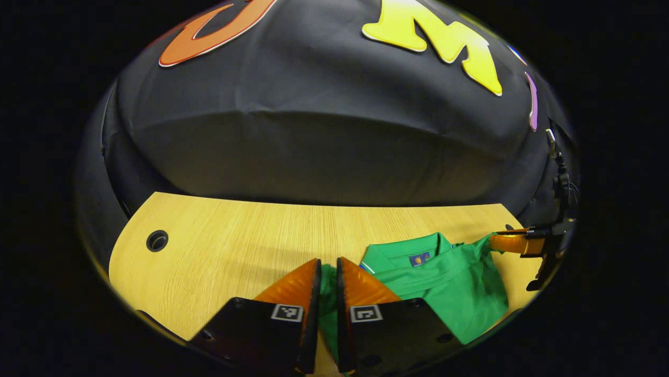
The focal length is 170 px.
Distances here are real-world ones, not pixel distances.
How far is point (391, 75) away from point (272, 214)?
0.298m

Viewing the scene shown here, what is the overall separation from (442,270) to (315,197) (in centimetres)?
25.0

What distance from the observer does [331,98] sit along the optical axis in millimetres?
190

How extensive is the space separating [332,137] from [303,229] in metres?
0.156

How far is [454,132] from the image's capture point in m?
0.226

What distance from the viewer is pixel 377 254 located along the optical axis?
210mm

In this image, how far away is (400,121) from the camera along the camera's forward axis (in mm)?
215

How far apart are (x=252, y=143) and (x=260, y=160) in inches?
1.33

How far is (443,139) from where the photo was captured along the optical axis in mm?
233

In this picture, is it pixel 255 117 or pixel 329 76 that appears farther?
pixel 255 117

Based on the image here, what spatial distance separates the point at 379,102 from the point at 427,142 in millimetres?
109

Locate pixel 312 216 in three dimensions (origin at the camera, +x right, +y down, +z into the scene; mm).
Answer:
(-36, 51, 272)

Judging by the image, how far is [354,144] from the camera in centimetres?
23.5

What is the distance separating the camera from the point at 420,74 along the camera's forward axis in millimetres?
167

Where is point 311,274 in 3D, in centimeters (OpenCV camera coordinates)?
(-1.8, 7.5, 11.5)

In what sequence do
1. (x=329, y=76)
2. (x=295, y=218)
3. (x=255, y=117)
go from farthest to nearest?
(x=295, y=218)
(x=255, y=117)
(x=329, y=76)

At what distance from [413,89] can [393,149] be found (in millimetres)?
113

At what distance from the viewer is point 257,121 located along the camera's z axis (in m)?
0.199

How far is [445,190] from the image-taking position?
0.314m

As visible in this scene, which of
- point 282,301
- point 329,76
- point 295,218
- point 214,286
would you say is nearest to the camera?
point 282,301

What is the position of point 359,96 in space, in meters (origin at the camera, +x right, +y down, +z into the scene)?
(0.033, -0.137, 0.191)

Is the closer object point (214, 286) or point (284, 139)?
point (214, 286)
